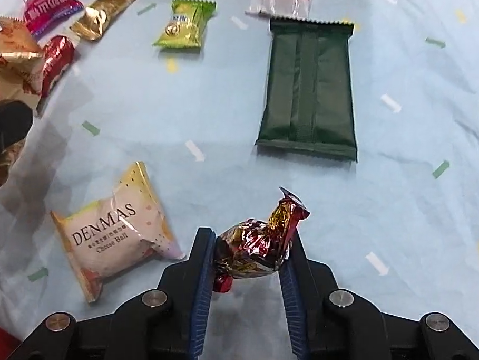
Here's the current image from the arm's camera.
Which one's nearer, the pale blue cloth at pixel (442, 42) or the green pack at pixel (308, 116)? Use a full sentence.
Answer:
Weighing the pale blue cloth at pixel (442, 42) against the green pack at pixel (308, 116) for camera distance, the nearer is the green pack.
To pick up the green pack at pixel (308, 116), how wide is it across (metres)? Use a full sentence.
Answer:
Width-wise, the green pack at pixel (308, 116) comes in at 0.047 metres.
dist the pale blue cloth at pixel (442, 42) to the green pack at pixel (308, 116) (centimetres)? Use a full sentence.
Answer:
Taking depth into account, the pale blue cloth at pixel (442, 42) and the green pack at pixel (308, 116) are 12.9 centimetres apart.
